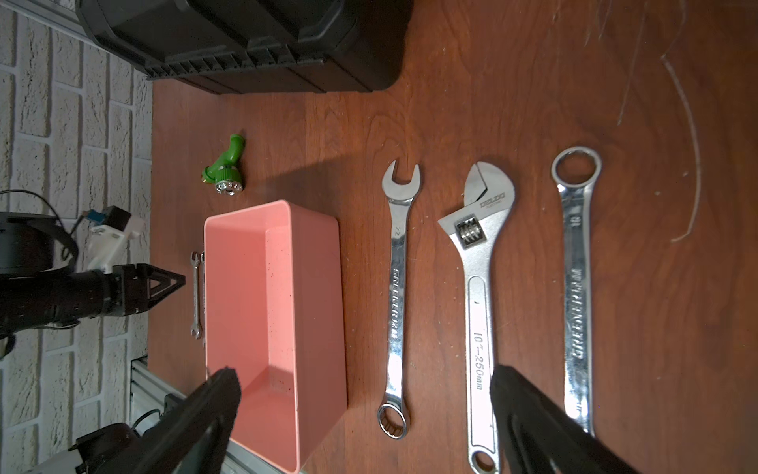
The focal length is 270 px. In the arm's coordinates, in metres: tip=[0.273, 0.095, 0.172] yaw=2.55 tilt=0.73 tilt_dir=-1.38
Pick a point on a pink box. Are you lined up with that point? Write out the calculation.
Pink box: pixel (274, 326)
Going straight down, the gripper lands at: (469, 304)
Error right in the image ≈ -0.262 m
Error up in the image ≈ -0.063 m
Image right, in the arm's axes = (cos(yaw), sin(yaw)) = (cos(2.55), sin(2.55)) = (-0.830, 0.558)
Image up, in the arm's axes = (-sin(yaw), cos(yaw)) = (-0.558, -0.830)
Move = error right × image right + error up × image up = -0.262 × (-0.830, 0.558) + (-0.063) × (-0.558, -0.830) = (0.253, -0.094) m
Target = tip + move = (0.273, 0.095) + (0.253, -0.094) = (0.526, 0.001) m
Length of the move = √(0.253² + (-0.094)²) = 0.270 m
Lined up (within 0.02 m)? 0.270 ≥ 0.02, so no
